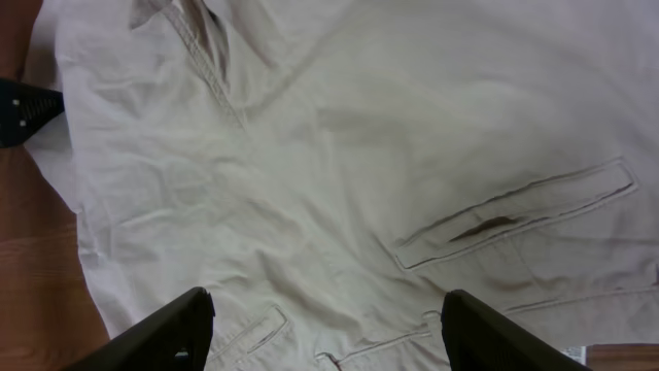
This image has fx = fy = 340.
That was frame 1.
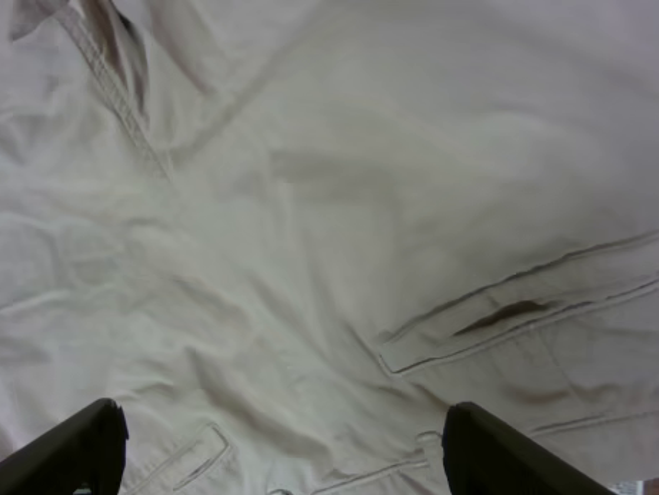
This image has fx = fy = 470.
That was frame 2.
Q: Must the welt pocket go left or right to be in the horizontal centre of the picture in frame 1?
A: left
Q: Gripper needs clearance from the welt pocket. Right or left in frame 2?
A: left
